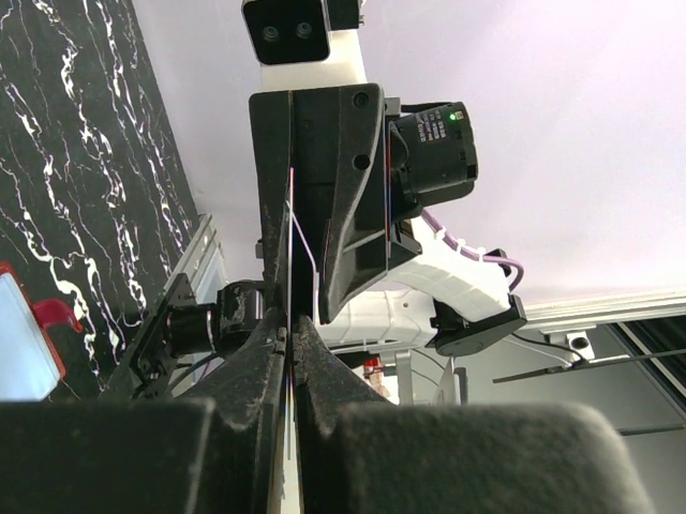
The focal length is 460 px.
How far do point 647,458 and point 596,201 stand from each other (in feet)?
9.608

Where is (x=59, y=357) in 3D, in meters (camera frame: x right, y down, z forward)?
(-0.234, 0.083, 0.358)

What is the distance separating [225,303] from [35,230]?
23.4cm

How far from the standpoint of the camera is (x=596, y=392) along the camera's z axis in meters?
3.321

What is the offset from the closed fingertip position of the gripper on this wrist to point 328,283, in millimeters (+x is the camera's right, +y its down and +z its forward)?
(12, -8, 41)

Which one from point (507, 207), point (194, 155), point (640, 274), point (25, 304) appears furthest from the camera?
point (640, 274)

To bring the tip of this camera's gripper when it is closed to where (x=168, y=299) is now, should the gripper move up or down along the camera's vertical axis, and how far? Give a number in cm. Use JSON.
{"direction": "down", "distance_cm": 3.6}

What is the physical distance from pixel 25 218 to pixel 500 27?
0.647 m

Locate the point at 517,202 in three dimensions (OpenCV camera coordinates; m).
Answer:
(0.292, -0.092, 0.817)

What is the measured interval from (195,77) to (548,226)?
0.638m

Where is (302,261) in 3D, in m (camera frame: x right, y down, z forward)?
(-0.018, 0.002, 0.205)

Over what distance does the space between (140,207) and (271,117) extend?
38.2 centimetres

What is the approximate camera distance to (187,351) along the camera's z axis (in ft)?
1.832

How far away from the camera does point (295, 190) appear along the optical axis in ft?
0.734

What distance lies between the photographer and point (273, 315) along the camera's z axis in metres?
0.130

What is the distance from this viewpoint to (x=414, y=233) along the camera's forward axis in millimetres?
427

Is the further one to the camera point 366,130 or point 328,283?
point 366,130

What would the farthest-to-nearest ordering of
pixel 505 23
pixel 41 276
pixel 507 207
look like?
pixel 507 207, pixel 505 23, pixel 41 276

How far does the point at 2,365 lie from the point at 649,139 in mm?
885

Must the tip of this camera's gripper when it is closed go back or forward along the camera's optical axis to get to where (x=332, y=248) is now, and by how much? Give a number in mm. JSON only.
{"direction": "forward", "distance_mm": 48}

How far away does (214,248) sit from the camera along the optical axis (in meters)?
0.810

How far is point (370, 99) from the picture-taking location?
0.230m

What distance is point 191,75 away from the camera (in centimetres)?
68.5

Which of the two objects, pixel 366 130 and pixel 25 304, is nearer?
pixel 366 130

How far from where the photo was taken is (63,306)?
332mm

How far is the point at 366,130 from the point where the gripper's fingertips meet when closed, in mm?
116

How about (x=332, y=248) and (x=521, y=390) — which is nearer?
(x=332, y=248)
